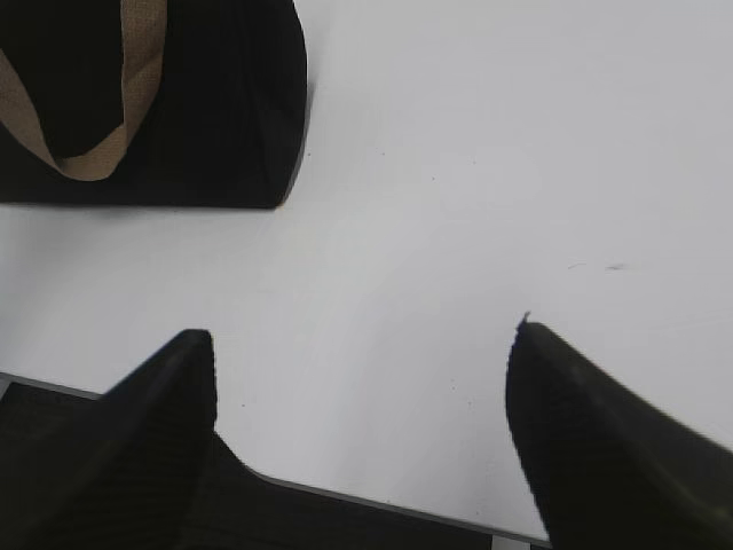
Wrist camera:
[request] How far should the hand move laterally to line up with the bag at x=219, y=103 in inches? A rough figure will do.
[reply] 3 inches to the left
[request] Project the fingertip-to-bag at x=219, y=103 vector onto the approach axis: how long is it in inches? A rough figure will do.
[reply] 11 inches
[request] From the camera's perspective on the wrist, up or down to point at the bag at x=219, y=103?
[reply] Up
